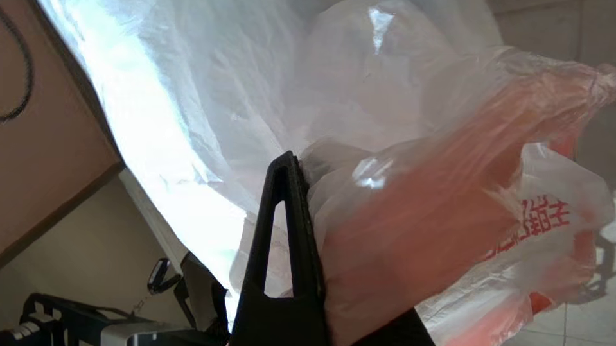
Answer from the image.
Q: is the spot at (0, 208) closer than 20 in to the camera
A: No
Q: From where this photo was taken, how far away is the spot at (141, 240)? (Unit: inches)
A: 44.2 in
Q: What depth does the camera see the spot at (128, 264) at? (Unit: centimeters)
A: 107.7 cm
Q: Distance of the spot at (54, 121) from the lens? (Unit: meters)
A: 0.869 m
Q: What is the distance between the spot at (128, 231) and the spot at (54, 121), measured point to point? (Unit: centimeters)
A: 35.3 cm
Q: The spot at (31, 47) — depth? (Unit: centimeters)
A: 83.2 cm
